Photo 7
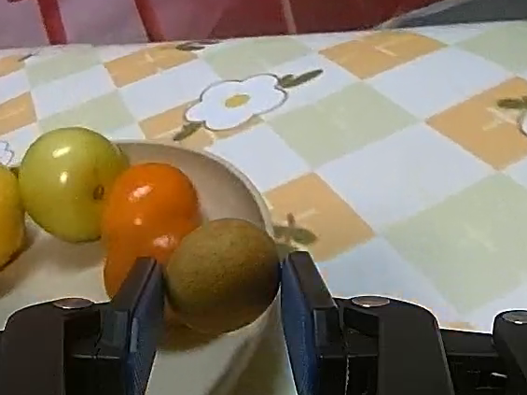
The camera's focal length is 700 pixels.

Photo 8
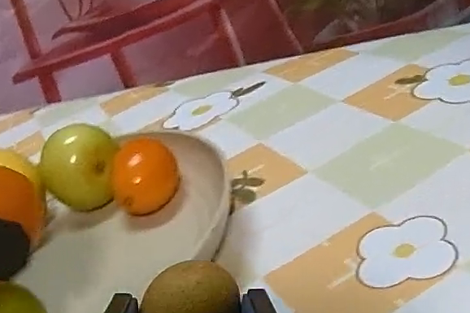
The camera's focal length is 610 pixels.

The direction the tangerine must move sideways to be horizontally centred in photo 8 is right.
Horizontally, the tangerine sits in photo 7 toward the left.
